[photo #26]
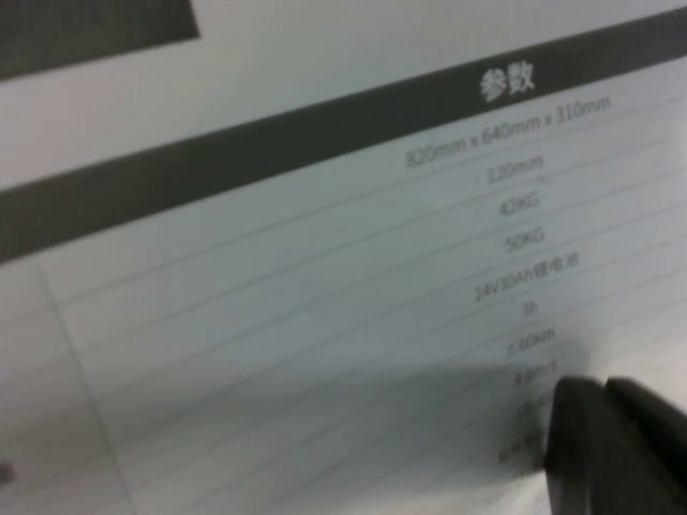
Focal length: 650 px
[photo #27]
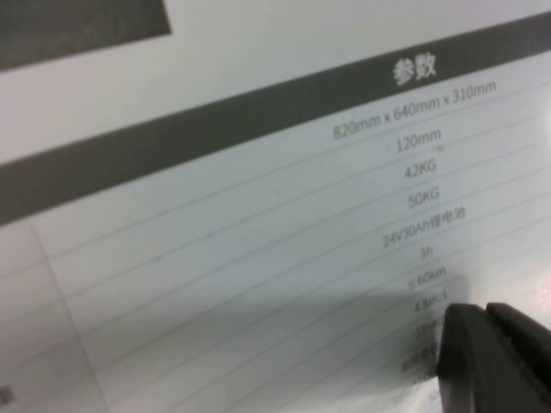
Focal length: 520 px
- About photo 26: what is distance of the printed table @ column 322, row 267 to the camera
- 0.096 m
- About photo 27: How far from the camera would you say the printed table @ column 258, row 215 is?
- 0.092 m
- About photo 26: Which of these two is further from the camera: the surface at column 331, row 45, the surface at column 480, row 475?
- The surface at column 480, row 475
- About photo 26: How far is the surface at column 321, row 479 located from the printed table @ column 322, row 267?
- 0.034 m
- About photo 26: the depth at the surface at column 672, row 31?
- 0.115 m
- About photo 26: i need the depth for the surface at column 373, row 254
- 0.099 m
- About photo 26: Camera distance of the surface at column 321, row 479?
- 0.102 m
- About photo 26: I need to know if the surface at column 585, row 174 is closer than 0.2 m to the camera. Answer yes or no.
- Yes
